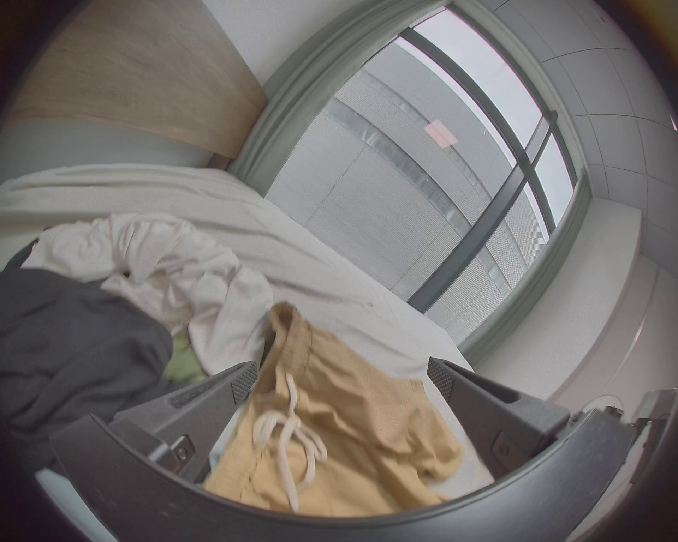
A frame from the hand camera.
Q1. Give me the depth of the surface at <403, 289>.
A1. ~135 centimeters

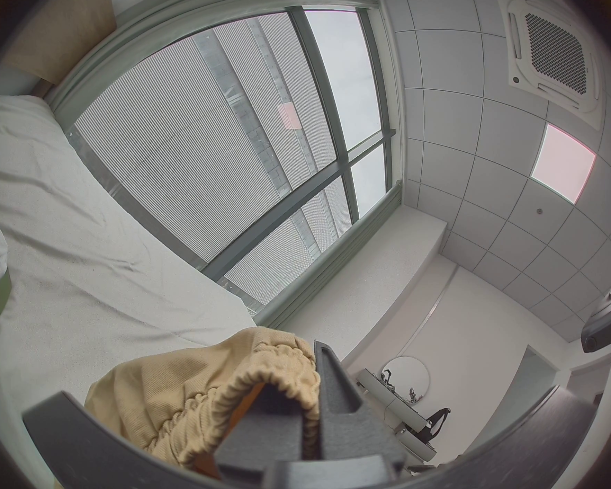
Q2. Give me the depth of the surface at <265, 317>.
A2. ~170 centimeters

